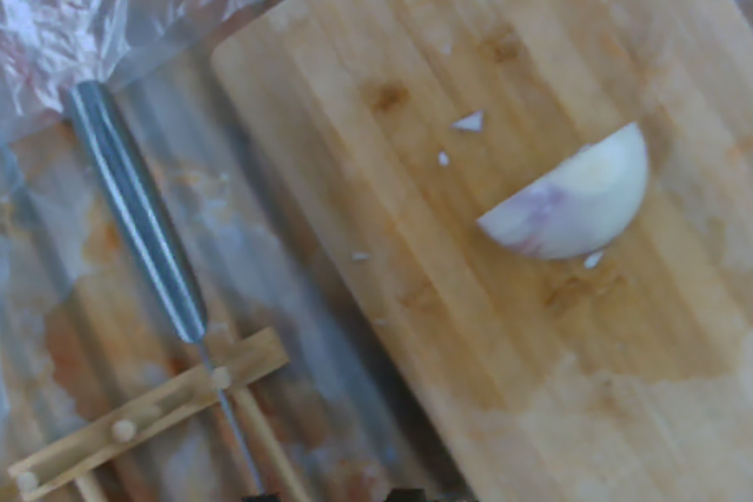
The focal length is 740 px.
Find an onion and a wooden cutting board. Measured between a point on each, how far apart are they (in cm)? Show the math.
Onion: pixel (567, 215), depth ≈ 34.1 cm
Wooden cutting board: pixel (636, 385), depth ≈ 37.2 cm
Difference in the image plane ≈ 9.2 cm
Depth difference = 37.2 − 34.1 = 3.1 cm
Straight-line distance = √(difference in the image plane² + depth difference²) = √(9.2² + 3.1²) = 9.7 cm
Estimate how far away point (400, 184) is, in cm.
37.8
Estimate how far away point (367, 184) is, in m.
0.38
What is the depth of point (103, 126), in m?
0.31
